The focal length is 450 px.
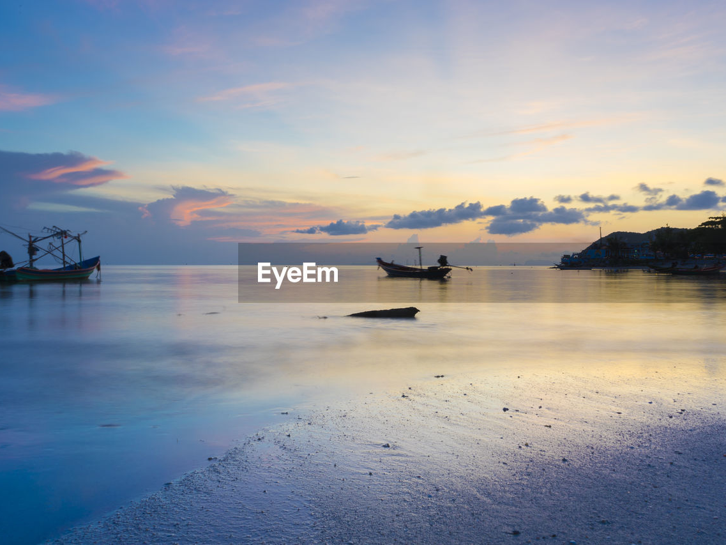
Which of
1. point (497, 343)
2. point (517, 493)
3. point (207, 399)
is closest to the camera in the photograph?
point (517, 493)

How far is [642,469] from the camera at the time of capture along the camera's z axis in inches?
184

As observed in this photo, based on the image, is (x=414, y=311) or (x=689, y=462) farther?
(x=414, y=311)

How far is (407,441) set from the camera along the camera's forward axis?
568 cm

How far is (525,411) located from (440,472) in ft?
8.99

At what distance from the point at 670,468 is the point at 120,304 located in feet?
127

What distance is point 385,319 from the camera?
23098mm

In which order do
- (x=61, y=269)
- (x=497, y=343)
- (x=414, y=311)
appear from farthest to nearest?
(x=61, y=269), (x=414, y=311), (x=497, y=343)

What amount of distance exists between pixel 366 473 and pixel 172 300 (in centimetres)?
3932

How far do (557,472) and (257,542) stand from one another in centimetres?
302

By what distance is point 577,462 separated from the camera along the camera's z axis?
488 cm

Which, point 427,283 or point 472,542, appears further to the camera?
point 427,283

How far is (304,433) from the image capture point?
6262 millimetres

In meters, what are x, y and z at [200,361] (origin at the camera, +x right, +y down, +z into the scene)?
(-4.90, 2.68, 13.58)

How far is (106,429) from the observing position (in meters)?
7.13

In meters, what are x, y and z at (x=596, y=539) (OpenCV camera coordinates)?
(1.79, 2.05, 3.49)

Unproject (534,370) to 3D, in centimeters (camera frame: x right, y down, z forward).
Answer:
(403, 233, 1072)

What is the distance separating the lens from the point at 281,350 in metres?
15.3

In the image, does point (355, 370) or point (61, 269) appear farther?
point (61, 269)

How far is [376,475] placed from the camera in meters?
4.66

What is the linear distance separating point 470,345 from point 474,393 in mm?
7679

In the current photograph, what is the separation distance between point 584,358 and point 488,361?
2591mm

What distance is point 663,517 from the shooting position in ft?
12.3
